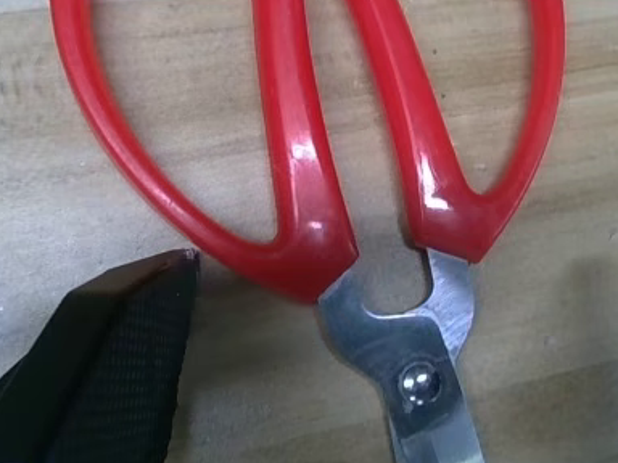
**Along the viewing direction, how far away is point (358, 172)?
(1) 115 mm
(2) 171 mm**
1

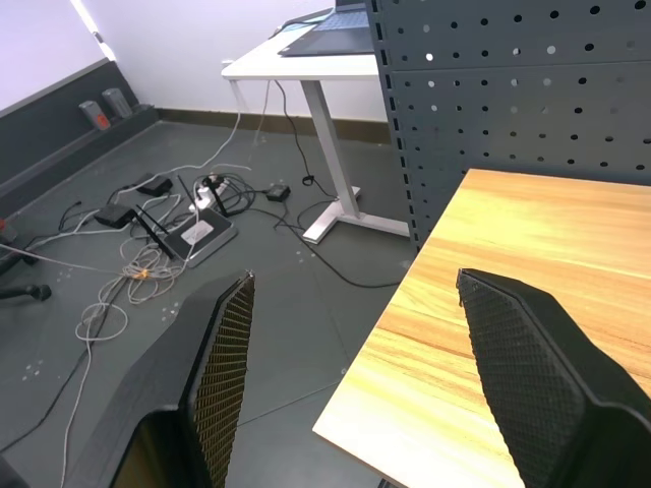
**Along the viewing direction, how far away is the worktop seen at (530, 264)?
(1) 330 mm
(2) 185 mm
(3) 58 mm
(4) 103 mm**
1

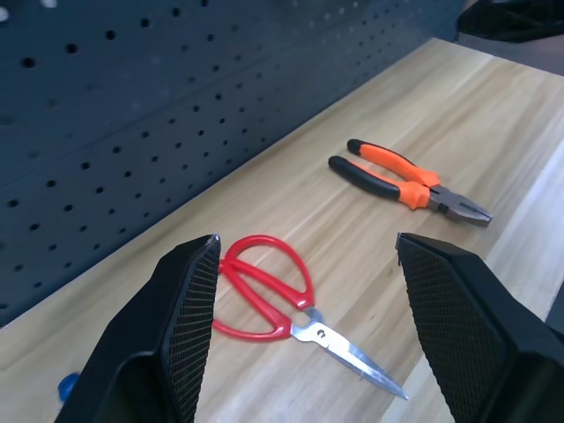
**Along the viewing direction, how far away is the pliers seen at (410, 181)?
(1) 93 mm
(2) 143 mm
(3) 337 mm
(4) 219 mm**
3

